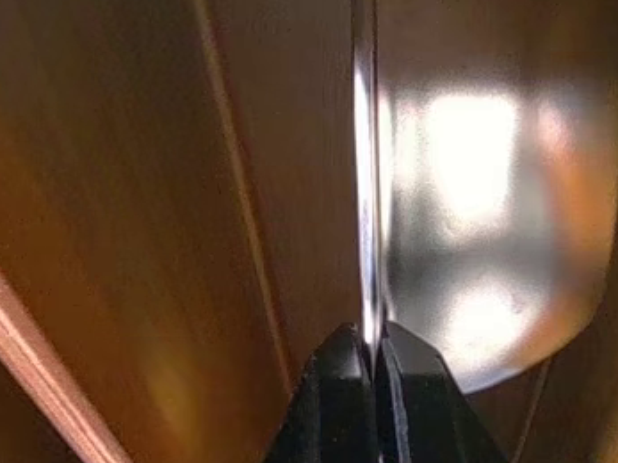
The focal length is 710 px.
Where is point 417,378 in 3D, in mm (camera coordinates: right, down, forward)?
(14, 19, 88)

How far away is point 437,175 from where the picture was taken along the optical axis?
104mm

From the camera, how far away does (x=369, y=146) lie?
0.331ft

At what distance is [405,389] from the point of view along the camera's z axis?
8.6 cm

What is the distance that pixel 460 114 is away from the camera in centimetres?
10.2

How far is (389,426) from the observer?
8.3 cm

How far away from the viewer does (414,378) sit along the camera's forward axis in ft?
0.288

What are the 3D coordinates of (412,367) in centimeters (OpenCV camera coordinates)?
(1.3, 1.8, 9.0)

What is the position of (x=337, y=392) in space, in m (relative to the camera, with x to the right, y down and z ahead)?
(0.004, 0.020, 0.087)

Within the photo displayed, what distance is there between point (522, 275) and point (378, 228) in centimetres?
2.8

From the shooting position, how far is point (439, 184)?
0.344 feet

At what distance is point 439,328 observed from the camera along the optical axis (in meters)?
0.119

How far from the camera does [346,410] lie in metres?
0.084
